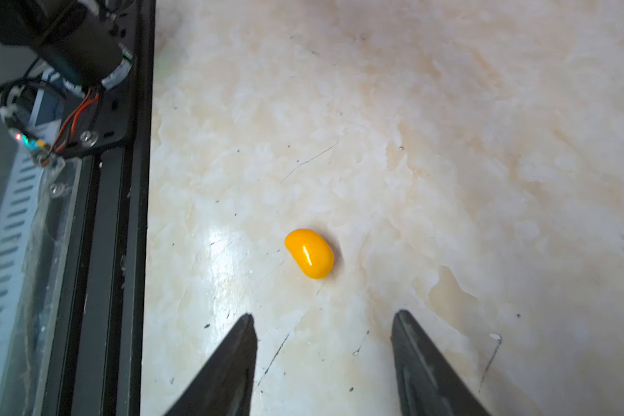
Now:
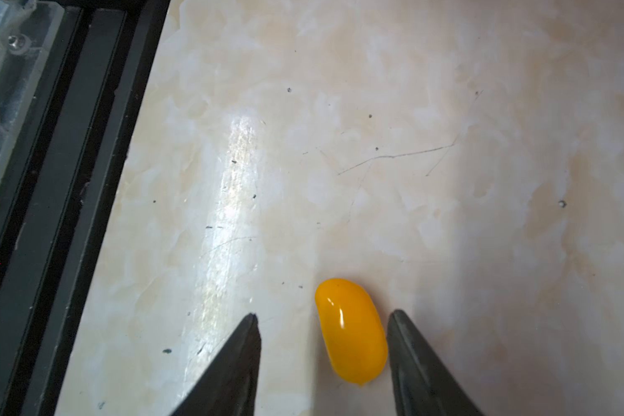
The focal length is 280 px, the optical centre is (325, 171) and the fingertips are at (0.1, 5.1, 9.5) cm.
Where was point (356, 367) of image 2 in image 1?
[319, 269]
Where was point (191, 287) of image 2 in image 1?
[212, 282]
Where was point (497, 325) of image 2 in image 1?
[391, 220]
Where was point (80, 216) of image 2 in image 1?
[124, 278]
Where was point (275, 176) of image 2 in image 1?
[245, 198]
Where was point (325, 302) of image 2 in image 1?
[293, 246]
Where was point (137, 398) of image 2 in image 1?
[195, 364]
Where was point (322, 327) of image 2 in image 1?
[295, 258]
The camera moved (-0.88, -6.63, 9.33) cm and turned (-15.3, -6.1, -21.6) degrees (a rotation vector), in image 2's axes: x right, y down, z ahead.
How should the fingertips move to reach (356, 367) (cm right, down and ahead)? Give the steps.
Match in image 1: (319, 269)
Lens distortion: small
Corrected for the turn = (319, 269) rotated by (15.3, 6.1, 21.6) degrees = (328, 189)
Shift in y = 189 - 367 = -178 px
Pixels from centre = 189 - 171 = 18 px
Depth = (focal length * move down - pixels from centre * move ahead) / shift = (280 * (-6.63) - 18 * 9.33) / (-178) = (-1856.4 - 167.94) / (-178) = -2024.34 / (-178) = 11.4 cm
Right of the camera: about 1.3 cm
Down from the camera: about 7.4 cm
Offset = (right, down, depth) - fingertips = (1.3, 7.4, 11.4) - (0.1, 5.1, 9.5) = (1.2, 2.3, 1.9) cm
Between the fingers? no
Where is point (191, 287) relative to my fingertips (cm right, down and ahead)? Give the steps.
Match in image 1: (212, 282)
Lens distortion: small
Corrected for the turn = (212, 282) rotated by (15.3, 6.1, 21.6) degrees = (233, 162)
Shift in y = 162 - 287 = -125 px
Pixels from centre = 162 - 171 = -9 px
Depth = (focal length * move down - pixels from centre * move ahead) / shift = (280 * (-6.63) - (-9) * 9.33) / (-125) = (-1856.4 - (-83.97)) / (-125) = -1772.43 / (-125) = 14.2 cm
Right of the camera: about -6.7 cm
Down from the camera: about 5.5 cm
Offset = (right, down, depth) - fingertips = (-6.7, 5.5, 14.2) - (0.1, 5.1, 9.5) = (-6.8, 0.4, 4.7) cm
Between the fingers? no
